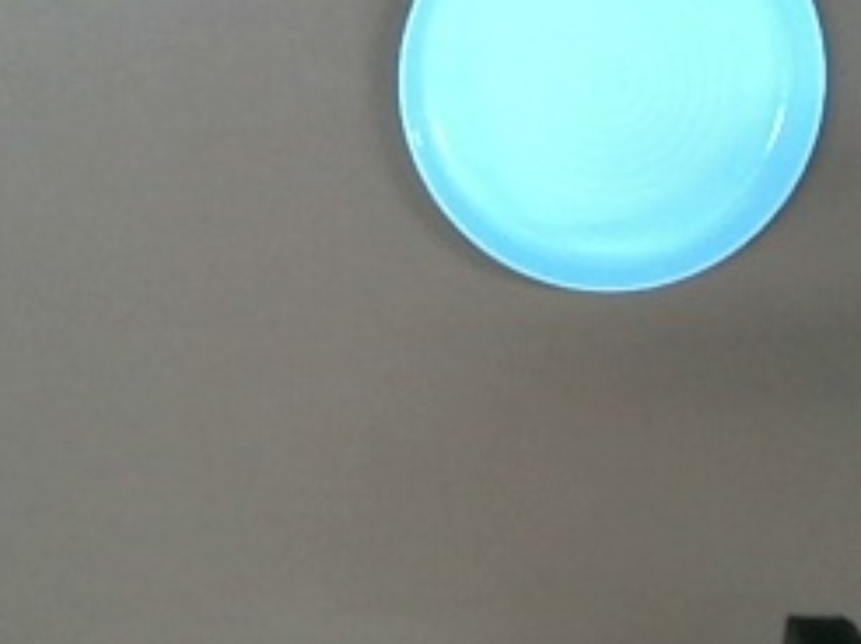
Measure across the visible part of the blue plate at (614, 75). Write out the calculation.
True span: about 18.7 cm
Edge pixels: (400, 78), (827, 78)
Span in pixels = 827 - 400 = 427 px
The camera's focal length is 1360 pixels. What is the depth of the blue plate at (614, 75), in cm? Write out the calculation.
Depth = focal length * true span / span in pixels = 1360 * 18.7 / 427 = 59.6 cm
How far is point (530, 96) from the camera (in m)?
0.61
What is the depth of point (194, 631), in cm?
63.9
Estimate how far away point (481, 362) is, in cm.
62.5
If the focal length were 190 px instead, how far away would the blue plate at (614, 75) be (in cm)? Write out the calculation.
Depth = focal length * true span / span in pixels = 190 * 18.7 / 427 = 8.3 cm
